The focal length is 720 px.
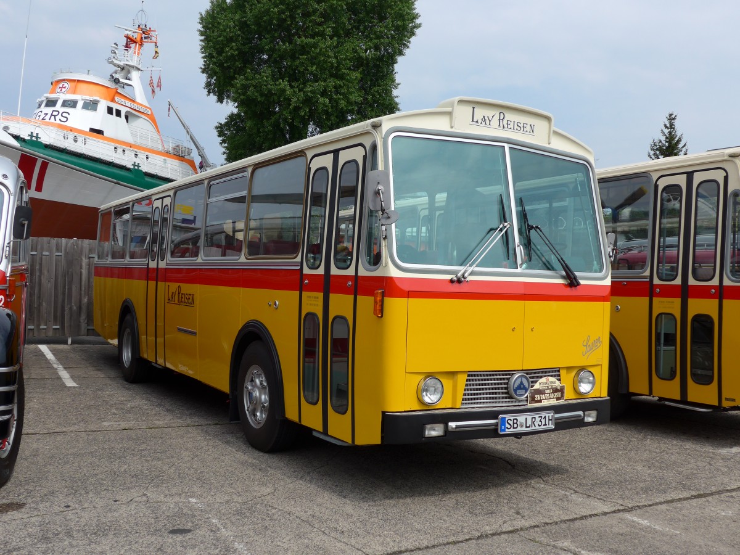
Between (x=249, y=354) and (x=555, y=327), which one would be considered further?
(x=249, y=354)

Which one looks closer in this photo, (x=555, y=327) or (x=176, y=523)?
(x=176, y=523)

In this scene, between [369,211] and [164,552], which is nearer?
[164,552]

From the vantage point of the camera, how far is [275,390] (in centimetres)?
617

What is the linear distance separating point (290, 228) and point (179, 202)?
133 inches

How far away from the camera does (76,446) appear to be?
21.5 ft

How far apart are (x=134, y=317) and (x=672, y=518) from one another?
7.79 m

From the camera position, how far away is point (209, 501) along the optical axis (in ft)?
16.7

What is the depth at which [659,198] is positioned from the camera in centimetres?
796

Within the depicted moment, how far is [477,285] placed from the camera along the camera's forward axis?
5.20 m

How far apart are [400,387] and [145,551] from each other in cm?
187

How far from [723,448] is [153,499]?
549cm

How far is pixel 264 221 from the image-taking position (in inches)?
268

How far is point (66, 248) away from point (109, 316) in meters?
4.55

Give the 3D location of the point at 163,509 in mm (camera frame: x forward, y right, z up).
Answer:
(4902, -1395, -1566)

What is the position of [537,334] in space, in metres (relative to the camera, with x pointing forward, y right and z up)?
(5.46, 1.26, -0.43)

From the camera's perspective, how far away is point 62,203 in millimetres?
26625

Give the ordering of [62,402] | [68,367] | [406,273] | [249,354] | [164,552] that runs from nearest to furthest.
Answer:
[164,552] → [406,273] → [249,354] → [62,402] → [68,367]

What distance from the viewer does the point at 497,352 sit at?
5266 millimetres

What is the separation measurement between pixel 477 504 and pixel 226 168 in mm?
4443

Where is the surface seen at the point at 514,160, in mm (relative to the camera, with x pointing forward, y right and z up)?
(5586, 1114, 900)

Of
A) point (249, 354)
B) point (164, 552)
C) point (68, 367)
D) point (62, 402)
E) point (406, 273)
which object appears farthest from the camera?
point (68, 367)

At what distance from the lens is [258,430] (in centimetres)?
654
